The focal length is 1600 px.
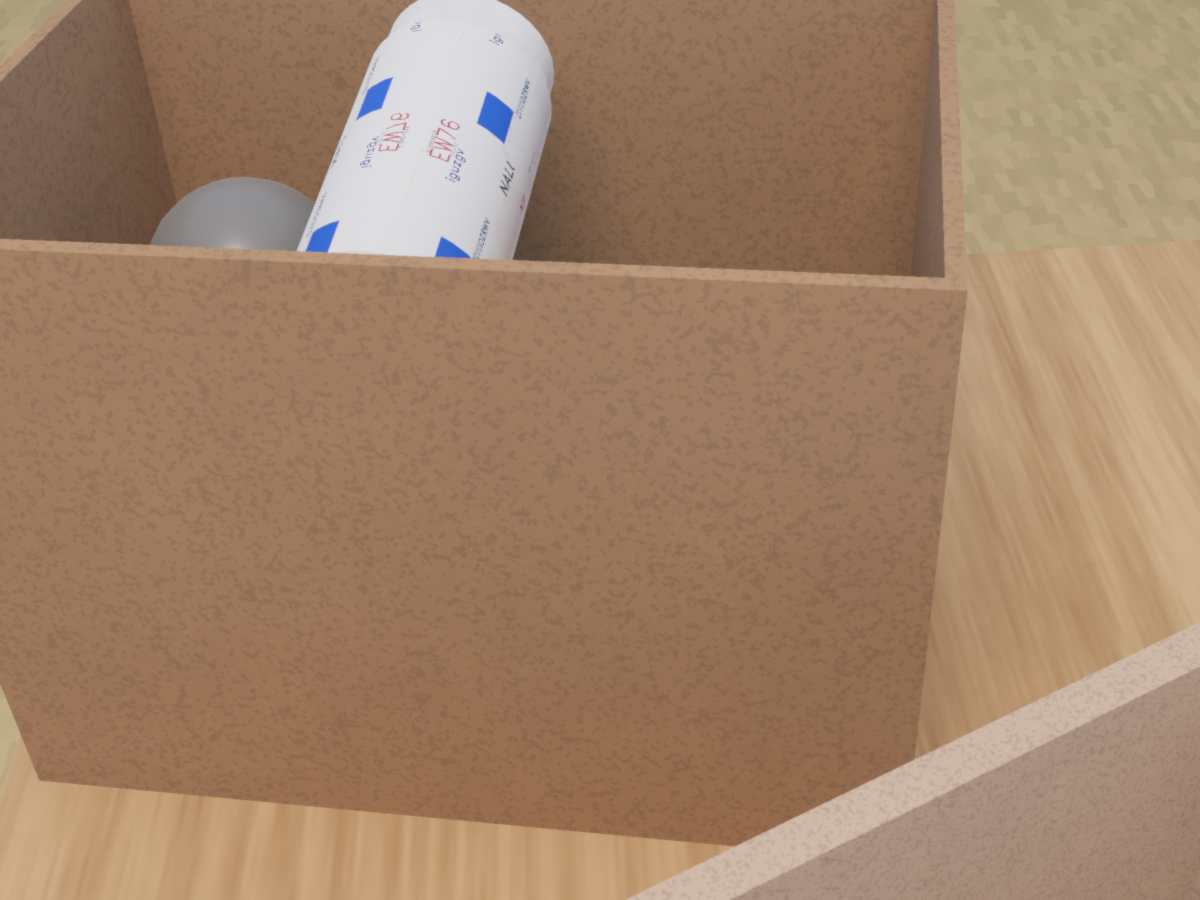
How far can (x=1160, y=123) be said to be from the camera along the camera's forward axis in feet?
8.77

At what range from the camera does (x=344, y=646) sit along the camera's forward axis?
1.629 ft

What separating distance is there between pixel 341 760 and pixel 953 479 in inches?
11.28

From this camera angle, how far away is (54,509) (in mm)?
478

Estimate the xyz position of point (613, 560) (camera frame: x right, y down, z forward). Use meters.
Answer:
(0.004, 0.032, 0.456)

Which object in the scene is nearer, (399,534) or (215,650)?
(399,534)

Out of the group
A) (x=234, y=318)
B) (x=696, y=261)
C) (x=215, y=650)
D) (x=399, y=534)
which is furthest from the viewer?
(x=696, y=261)

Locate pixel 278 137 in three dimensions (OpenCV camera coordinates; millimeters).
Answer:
(-123, -120, 613)

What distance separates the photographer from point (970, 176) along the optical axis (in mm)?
2564

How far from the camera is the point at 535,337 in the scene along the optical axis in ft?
1.35

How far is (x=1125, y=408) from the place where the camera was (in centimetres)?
70.2

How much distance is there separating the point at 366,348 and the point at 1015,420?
369 mm

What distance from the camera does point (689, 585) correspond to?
0.46 meters

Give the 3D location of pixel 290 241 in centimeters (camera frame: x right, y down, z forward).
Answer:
(-9.8, -6.6, 50.7)

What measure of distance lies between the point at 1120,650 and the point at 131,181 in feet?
1.33

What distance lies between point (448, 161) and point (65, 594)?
7.15 inches

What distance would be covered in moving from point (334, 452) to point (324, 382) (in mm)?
24

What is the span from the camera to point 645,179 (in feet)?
1.97

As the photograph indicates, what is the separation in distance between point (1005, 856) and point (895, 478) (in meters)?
0.11

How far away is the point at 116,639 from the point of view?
511mm

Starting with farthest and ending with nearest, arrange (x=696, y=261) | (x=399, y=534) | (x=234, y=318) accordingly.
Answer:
(x=696, y=261) > (x=399, y=534) > (x=234, y=318)

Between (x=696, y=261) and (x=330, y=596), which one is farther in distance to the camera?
(x=696, y=261)
